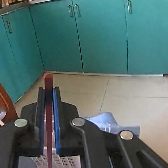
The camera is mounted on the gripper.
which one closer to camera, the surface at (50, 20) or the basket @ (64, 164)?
the basket @ (64, 164)
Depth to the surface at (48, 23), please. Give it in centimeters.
128.2 cm
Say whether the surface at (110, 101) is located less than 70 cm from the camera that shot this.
no
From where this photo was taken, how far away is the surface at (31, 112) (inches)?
3.6 in
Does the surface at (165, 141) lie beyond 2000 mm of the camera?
no
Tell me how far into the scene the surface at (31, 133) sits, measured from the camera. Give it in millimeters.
78 mm
